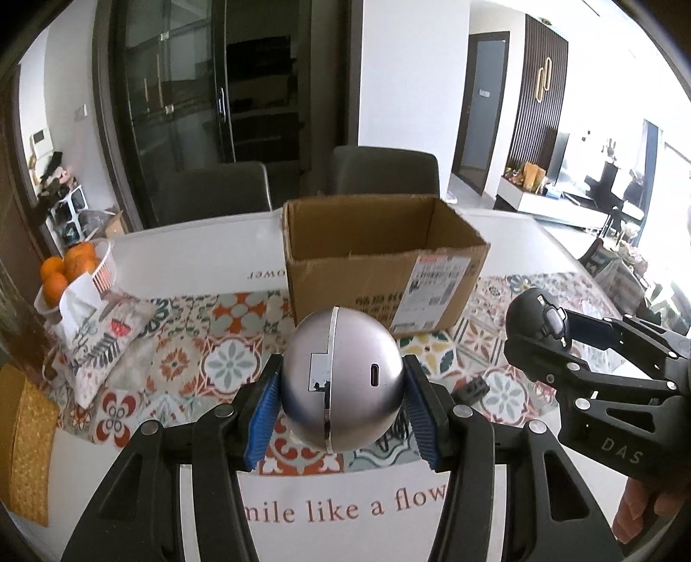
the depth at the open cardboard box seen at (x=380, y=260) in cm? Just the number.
25.2

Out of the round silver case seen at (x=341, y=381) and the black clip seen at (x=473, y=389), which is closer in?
round silver case

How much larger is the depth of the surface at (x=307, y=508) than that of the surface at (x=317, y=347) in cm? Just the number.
10.9

